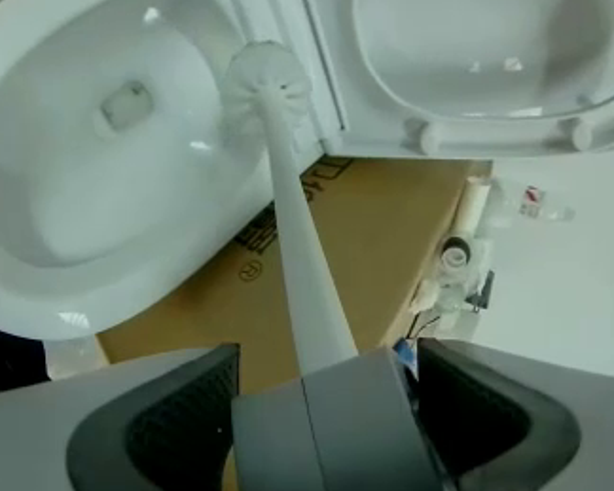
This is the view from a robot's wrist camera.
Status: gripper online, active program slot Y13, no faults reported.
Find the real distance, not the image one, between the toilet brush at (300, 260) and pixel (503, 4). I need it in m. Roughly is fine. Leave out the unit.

0.37

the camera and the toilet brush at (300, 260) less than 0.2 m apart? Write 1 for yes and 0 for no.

1

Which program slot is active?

The active program slot is Y13.

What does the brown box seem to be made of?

Cardboard.

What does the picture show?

A gripper holds a white toilet brush near the rim of a white toilet bowl, with a cardboard box and some clutter behind it.

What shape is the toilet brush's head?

The brush's head is rounded.

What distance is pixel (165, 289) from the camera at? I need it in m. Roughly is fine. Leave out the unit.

0.35

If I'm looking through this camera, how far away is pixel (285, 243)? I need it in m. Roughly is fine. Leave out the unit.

0.14

